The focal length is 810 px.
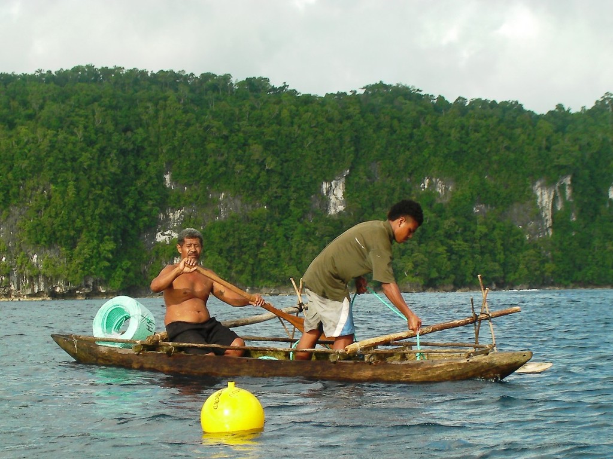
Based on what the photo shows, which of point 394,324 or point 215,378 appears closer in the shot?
point 215,378

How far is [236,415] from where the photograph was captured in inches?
279

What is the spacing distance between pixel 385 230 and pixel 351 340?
158cm

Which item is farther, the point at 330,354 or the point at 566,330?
the point at 566,330

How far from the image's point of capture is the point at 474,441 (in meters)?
6.92

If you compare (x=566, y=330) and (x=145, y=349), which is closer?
(x=145, y=349)

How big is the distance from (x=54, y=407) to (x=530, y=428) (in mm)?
4923

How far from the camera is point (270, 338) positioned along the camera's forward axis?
12.3 meters

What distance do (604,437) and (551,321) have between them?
17.8m

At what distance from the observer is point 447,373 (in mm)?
9734

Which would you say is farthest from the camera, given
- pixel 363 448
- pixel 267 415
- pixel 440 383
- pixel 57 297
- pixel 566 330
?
pixel 57 297

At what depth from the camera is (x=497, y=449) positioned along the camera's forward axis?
6.68 metres

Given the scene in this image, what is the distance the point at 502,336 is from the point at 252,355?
8.73 meters

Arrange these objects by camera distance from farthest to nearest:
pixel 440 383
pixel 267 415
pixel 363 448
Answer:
pixel 440 383 > pixel 267 415 > pixel 363 448

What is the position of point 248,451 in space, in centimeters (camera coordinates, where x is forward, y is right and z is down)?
(652, -46, 179)

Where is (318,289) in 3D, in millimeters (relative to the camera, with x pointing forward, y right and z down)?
(9758, 141, 724)

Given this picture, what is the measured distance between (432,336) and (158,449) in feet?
46.3

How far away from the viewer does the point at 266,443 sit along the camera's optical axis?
6.81 meters

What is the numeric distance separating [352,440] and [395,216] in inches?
124

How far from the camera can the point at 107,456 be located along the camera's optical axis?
653cm

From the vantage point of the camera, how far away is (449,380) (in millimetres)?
9805

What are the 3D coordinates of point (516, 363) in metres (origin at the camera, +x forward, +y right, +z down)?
(9.52, 2.47, 1.58)

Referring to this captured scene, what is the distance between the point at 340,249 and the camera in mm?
9578
